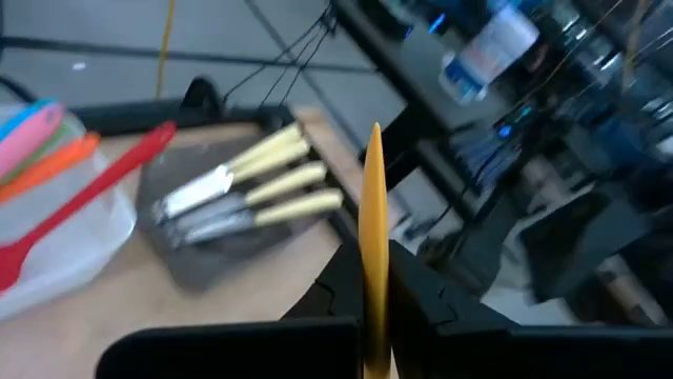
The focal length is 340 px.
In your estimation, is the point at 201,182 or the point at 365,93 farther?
the point at 365,93

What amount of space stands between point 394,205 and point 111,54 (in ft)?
5.529

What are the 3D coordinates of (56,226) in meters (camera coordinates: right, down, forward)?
(-0.218, 0.026, 0.260)

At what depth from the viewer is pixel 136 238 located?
34.5cm

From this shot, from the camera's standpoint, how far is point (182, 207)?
0.347m

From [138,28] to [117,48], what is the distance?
0.838ft

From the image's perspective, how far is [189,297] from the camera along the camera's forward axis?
34.3 centimetres

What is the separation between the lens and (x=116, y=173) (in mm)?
276

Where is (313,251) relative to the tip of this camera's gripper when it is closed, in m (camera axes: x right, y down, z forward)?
(-0.046, 0.063, 0.369)

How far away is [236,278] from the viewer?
0.385m

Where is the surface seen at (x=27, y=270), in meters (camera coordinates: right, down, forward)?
(-0.236, 0.058, 0.255)

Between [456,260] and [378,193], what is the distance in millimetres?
382

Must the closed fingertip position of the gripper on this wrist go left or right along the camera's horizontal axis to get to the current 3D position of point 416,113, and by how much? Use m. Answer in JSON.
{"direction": "right", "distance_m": 0.166}

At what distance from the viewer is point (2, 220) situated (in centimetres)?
25.5

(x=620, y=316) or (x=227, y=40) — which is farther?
(x=227, y=40)

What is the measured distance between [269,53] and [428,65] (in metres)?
1.952

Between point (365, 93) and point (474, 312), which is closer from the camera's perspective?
point (474, 312)

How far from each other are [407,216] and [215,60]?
6.215 ft

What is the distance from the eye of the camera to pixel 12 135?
0.249 metres

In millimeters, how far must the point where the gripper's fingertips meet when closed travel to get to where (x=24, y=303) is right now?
284

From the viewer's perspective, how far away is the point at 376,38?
78.0 centimetres

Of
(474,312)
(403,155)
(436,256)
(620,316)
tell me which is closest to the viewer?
(474,312)

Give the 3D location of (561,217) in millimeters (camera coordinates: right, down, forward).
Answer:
(129, 14, 197)

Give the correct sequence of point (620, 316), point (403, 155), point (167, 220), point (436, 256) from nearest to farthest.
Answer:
1. point (620, 316)
2. point (167, 220)
3. point (436, 256)
4. point (403, 155)

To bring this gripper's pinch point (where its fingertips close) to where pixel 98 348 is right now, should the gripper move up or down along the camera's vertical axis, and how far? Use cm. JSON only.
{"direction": "down", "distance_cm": 10.9}

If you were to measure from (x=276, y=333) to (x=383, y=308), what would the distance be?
4.7 centimetres

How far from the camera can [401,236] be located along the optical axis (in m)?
0.580
